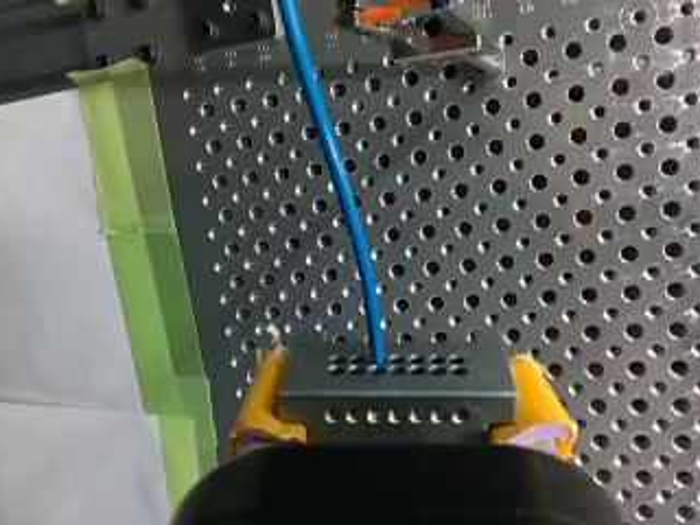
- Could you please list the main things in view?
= A metal surface full of holes, a blue cable, a grey block with rows of holes, yellow gripper fingers, green tape and a white sheet are in view.
- Which is closer: the spot at (309, 377), the spot at (108, 458)?
= spot at (309, 377)
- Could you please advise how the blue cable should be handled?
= Gently, without sharp bends or tugging
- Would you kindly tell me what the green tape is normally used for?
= Sticking or masking things temporarily
- What's the distance to the spot at (569, 305) from the camera position in inches? Roughly is fine. Just the number.
= 13
- Depth of the spot at (51, 237) from the viewer in inches? Roughly is fine. Just the number.
= 17
- How far away from the viewer does the point seen at (397, 388) sit in inches? Roughly is fine. Just the number.
= 4
